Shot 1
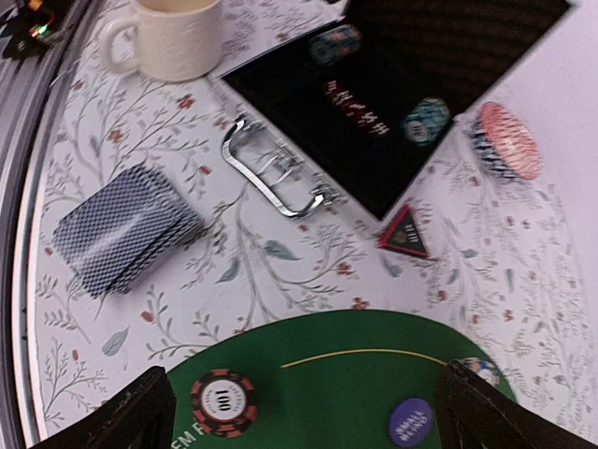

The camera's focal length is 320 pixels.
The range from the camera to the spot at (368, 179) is 11.4 inches.
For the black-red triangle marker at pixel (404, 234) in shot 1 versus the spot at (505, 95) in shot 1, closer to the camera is the black-red triangle marker at pixel (404, 234) in shot 1.
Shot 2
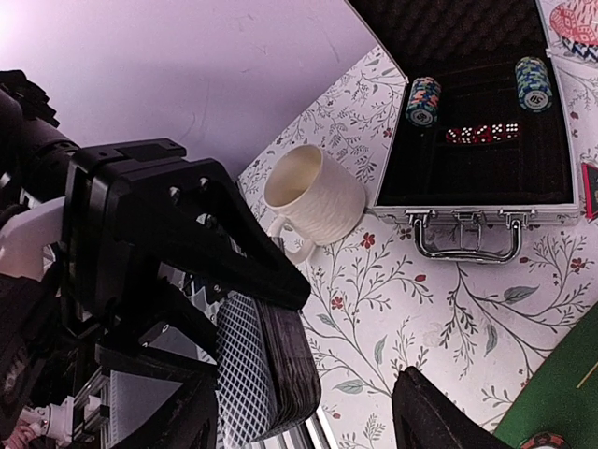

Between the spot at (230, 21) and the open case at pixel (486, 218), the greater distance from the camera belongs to the spot at (230, 21).
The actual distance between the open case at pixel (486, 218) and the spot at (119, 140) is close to 26.1 inches.
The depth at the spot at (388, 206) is 12.3 inches.
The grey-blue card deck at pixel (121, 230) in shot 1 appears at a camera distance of 8.0 inches.
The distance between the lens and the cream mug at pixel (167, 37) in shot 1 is 9.3 inches.
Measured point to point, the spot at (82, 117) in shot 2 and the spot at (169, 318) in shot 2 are 23.3 inches apart.
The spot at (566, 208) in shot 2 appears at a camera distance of 7.5 inches.
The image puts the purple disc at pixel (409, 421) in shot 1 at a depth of 9.1 inches.
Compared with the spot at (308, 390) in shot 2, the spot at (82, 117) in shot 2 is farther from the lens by 17.1 inches.
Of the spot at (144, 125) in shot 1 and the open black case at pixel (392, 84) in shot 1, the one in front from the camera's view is the spot at (144, 125) in shot 1.
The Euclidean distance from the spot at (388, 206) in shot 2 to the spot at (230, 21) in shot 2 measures 18.6 inches.
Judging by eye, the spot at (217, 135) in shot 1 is 11.2 inches from the camera.
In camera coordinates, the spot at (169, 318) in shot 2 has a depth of 6.4 inches.
